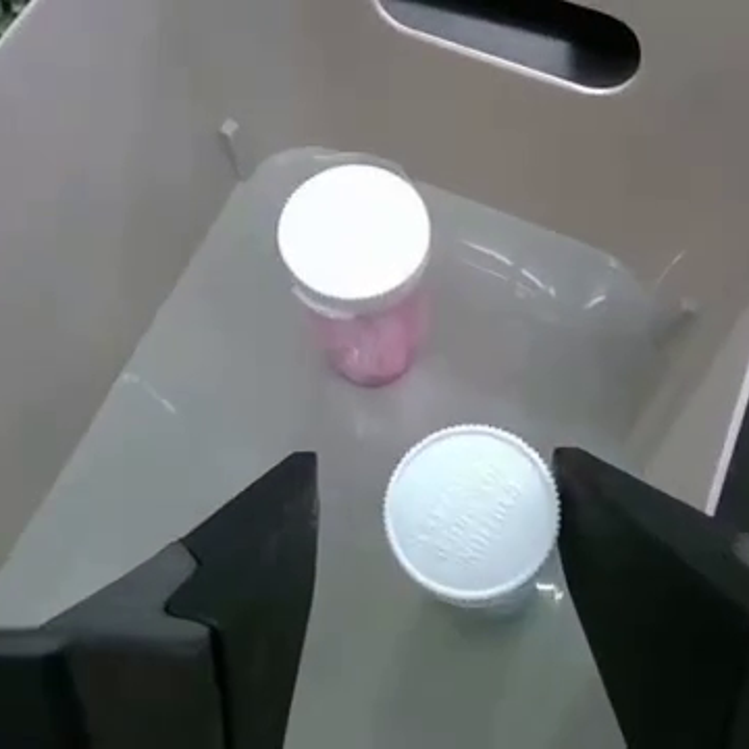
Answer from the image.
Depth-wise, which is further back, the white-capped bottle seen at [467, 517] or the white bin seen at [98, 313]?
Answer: The white bin.
